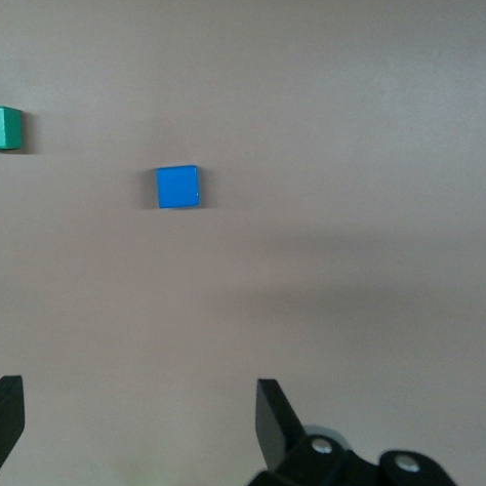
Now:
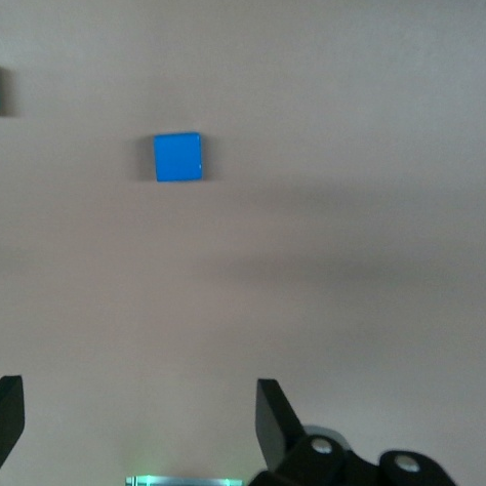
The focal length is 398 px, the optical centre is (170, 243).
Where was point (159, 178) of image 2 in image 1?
[161, 206]
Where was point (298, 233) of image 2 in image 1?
[289, 254]
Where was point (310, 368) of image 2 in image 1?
[306, 385]
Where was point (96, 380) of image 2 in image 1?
[104, 398]
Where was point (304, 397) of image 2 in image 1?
[302, 414]
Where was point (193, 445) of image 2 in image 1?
[196, 464]
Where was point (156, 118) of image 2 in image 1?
[159, 154]
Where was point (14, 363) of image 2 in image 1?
[27, 381]
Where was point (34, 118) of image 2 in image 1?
[52, 155]
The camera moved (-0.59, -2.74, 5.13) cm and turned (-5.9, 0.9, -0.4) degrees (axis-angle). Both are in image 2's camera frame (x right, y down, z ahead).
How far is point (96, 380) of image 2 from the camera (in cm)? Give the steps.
In image 1: (104, 398)
Lens distortion: small
Corrected for the turn = (104, 398) rotated by (5.9, -0.9, 0.4) degrees = (99, 352)
Parallax in y = 352 - 380 = -28 px
Pixels from centre = 352 - 243 = 109 px
Depth = (focal length * move down - pixels from centre * move ahead) / parallax = (398 * (-2.74) - 109 * 5.13) / (-28) = (-1090.52 - 559.17) / (-28) = -1649.69 / (-28) = 58.9 cm
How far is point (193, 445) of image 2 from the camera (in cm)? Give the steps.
In image 1: (196, 464)
Lens distortion: small
Corrected for the turn = (196, 464) rotated by (5.9, -0.9, 0.4) degrees = (187, 413)
Parallax in y = 413 - 445 = -32 px
Pixels from centre = 413 - 243 = 170 px
Depth = (focal length * move down - pixels from centre * move ahead) / parallax = (398 * (-2.74) - 170 * 5.13) / (-32) = (-1090.52 - 872.1) / (-32) = -1962.62 / (-32) = 61.3 cm
